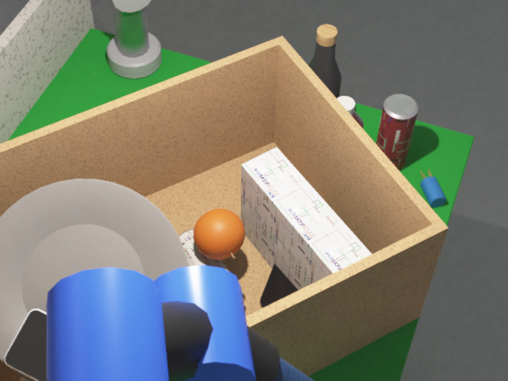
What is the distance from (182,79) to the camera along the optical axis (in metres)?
1.25

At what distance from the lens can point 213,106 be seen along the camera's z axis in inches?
52.18

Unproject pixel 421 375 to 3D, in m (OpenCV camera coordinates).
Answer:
(0.371, 0.412, 1.974)

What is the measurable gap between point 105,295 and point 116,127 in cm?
63.7

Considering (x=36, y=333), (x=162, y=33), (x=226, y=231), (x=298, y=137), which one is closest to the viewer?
(x=36, y=333)

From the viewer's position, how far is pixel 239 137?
141.4 cm

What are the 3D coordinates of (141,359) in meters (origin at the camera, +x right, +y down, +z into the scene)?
(-0.078, 0.118, 0.617)

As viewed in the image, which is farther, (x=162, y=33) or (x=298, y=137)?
(x=162, y=33)

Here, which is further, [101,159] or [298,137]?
[298,137]

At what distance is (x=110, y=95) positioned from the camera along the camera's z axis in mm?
1536

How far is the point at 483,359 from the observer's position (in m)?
2.00

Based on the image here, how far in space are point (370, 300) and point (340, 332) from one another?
2.51 inches

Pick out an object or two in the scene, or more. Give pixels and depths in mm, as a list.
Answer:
- box (294, 222): 1178 mm

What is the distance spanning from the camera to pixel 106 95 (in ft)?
5.04

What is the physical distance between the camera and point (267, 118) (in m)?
1.42

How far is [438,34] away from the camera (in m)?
2.67

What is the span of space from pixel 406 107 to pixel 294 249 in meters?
0.30

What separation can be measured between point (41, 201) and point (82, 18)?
56.7 cm
